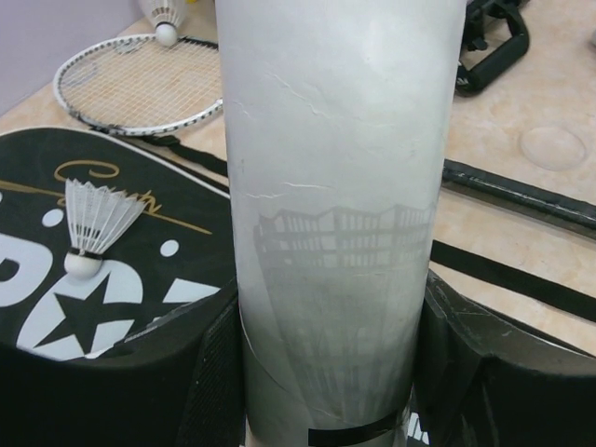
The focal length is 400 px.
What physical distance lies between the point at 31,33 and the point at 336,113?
0.599m

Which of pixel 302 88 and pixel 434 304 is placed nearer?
pixel 302 88

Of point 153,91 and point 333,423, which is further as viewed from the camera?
point 153,91

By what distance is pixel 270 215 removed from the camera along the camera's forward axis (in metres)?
0.088

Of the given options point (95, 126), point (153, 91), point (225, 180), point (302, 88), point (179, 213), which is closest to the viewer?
point (302, 88)

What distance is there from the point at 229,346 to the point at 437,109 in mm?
73

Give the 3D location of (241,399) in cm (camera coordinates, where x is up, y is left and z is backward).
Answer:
(-4.9, 1.5, -11.3)

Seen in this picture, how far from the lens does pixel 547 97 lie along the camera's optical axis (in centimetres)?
41.6

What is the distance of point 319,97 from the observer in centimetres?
7.6

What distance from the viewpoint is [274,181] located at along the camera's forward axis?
85 millimetres

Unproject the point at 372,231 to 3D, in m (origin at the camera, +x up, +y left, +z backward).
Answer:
(-0.002, -0.016, -0.084)

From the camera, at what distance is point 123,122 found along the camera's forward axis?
1.612 ft

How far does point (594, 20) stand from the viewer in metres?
0.476

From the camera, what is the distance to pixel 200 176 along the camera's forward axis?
40.5 cm

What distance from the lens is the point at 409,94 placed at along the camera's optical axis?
7.8 cm

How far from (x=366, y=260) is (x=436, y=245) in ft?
0.902

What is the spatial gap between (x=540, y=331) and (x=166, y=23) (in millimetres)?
564

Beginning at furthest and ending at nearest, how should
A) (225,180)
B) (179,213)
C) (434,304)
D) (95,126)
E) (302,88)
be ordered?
(95,126) → (225,180) → (179,213) → (434,304) → (302,88)

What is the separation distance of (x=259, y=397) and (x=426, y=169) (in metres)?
0.074

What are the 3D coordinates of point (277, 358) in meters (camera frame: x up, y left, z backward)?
(-0.033, 0.005, -0.099)

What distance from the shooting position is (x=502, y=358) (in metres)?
0.062

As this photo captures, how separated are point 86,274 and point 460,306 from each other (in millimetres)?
342

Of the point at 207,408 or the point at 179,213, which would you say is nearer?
the point at 207,408
